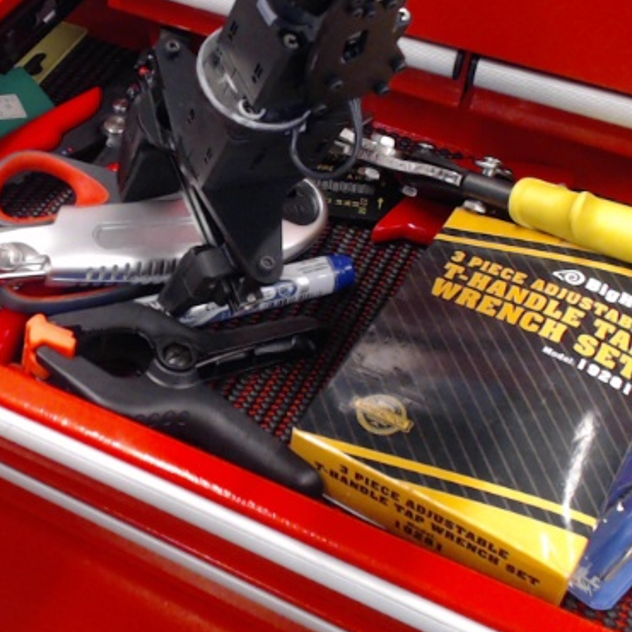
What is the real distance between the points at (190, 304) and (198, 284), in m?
0.017
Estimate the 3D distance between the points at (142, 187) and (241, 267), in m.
0.083
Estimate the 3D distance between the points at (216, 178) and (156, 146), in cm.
5.7
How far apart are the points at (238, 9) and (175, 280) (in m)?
0.113
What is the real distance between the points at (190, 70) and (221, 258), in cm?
7.0
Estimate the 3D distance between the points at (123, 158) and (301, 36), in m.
0.131
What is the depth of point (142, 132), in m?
0.381
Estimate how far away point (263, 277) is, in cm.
34.0
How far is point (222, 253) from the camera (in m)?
0.357
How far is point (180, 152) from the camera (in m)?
0.354
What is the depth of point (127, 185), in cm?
41.4
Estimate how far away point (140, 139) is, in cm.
38.5
